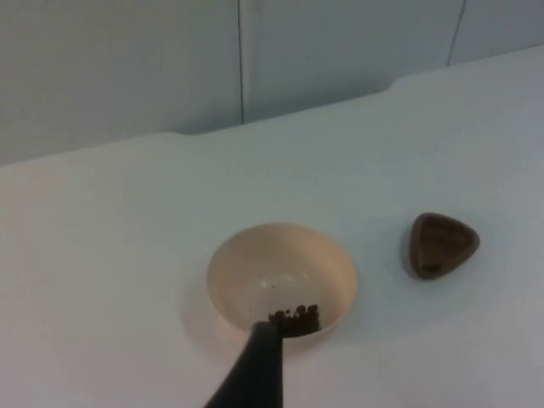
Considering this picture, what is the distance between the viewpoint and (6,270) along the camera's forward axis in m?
0.58

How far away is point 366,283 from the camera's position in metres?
0.58

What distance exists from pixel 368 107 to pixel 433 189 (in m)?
0.21

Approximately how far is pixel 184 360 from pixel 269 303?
0.338 feet

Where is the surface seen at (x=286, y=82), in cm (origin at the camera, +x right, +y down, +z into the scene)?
(1.8, -20.5, 81.9)

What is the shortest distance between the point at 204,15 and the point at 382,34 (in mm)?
305

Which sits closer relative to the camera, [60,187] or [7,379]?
[7,379]

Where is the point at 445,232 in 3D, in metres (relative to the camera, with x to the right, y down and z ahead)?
(0.200, 0.023, 0.615)

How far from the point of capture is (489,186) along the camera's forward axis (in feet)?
2.32

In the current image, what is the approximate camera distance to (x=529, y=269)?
1.971 ft

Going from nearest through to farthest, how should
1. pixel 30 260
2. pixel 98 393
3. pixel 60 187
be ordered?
pixel 98 393 < pixel 30 260 < pixel 60 187

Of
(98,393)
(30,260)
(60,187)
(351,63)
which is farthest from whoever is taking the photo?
(351,63)

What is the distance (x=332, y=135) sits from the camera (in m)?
0.79

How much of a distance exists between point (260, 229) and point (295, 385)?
15.6 centimetres

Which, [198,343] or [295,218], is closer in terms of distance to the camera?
[198,343]

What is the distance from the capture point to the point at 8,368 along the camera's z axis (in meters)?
0.49

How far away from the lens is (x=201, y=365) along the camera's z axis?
19.61 inches

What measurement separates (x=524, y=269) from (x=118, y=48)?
557 millimetres

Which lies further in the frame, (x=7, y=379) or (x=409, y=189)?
(x=409, y=189)

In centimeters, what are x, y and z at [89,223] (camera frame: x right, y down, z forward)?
(-22.5, 1.2, 63.5)

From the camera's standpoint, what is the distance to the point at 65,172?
0.70 m

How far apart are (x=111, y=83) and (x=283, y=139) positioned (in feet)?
0.82

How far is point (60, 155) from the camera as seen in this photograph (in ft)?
2.40
